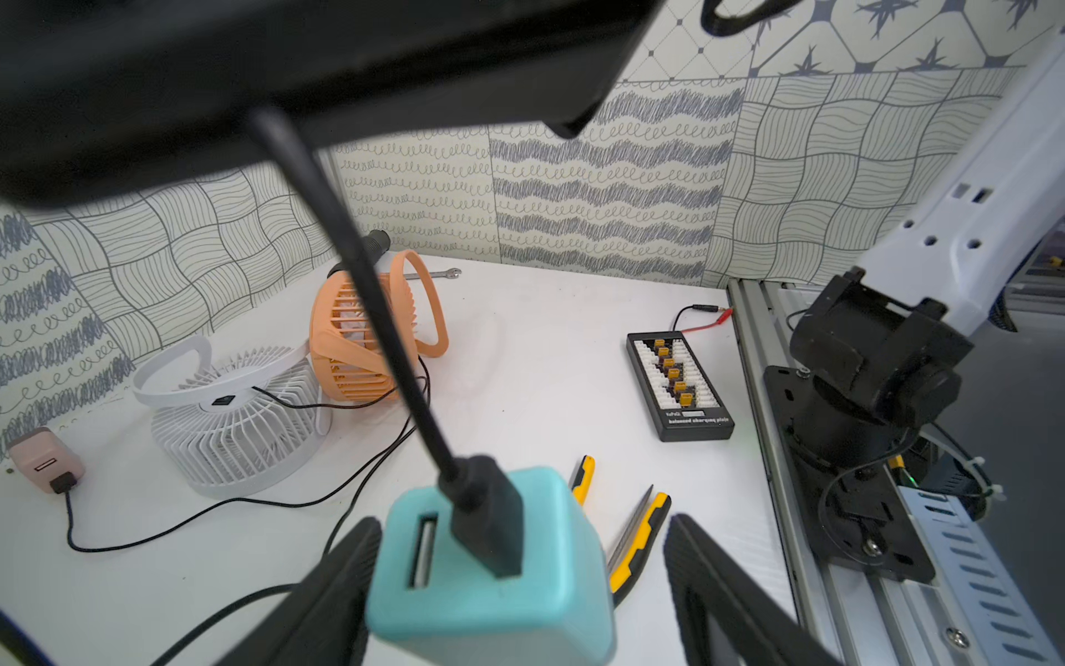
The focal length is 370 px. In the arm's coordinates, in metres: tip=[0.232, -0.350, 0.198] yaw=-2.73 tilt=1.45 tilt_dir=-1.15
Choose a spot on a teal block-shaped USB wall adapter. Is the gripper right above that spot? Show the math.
Teal block-shaped USB wall adapter: pixel (542, 606)
Spot straight below the gripper: (526, 536)
Error right in the image ≈ 0.004 m
Error up in the image ≈ -0.023 m
Image right, in the arm's axes = (cos(yaw), sin(yaw)) = (cos(-2.73), sin(-2.73)) = (-0.916, -0.400)
Image up, in the arm's axes = (-sin(yaw), cos(yaw)) = (0.400, -0.916)
Move = error right * image right + error up * image up = 0.004 * (-0.916, -0.400) + (-0.023) * (0.400, -0.916) = (-0.013, 0.019) m
New position = tip + move = (0.232, -0.350) + (-0.013, 0.019) = (0.219, -0.331) m
Distance to move = sqrt((-0.013)^2 + 0.019^2) = 0.023 m
Lined up (within 0.02 m)? 0.023 >= 0.02, so no
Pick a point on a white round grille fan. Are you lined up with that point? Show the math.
White round grille fan: pixel (231, 420)
Spot straight below the gripper: (526, 536)
Error right in the image ≈ -0.263 m
Error up in the image ≈ 0.174 m
Image right, in the arm's axes = (cos(yaw), sin(yaw)) = (cos(-2.73), sin(-2.73)) = (-0.916, -0.400)
Image up, in the arm's axes = (-sin(yaw), cos(yaw)) = (0.400, -0.916)
Move = error right * image right + error up * image up = -0.263 * (-0.916, -0.400) + 0.174 * (0.400, -0.916) = (0.311, -0.054) m
New position = tip + move = (0.232, -0.350) + (0.311, -0.054) = (0.543, -0.404) m
Distance to move = sqrt(0.311^2 + (-0.054)^2) = 0.316 m
Lined up (within 0.02 m)? 0.316 >= 0.02, so no
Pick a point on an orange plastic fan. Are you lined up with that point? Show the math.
Orange plastic fan: pixel (351, 346)
Spot straight below the gripper: (526, 536)
Error right in the image ≈ -0.164 m
Error up in the image ≈ 0.220 m
Image right, in the arm's axes = (cos(yaw), sin(yaw)) = (cos(-2.73), sin(-2.73)) = (-0.916, -0.400)
Image up, in the arm's axes = (-sin(yaw), cos(yaw)) = (0.400, -0.916)
Move = error right * image right + error up * image up = -0.164 * (-0.916, -0.400) + 0.220 * (0.400, -0.916) = (0.238, -0.136) m
New position = tip + move = (0.232, -0.350) + (0.238, -0.136) = (0.470, -0.486) m
Distance to move = sqrt(0.238^2 + (-0.136)^2) = 0.274 m
Lined up (within 0.02 m)? 0.274 >= 0.02, so no
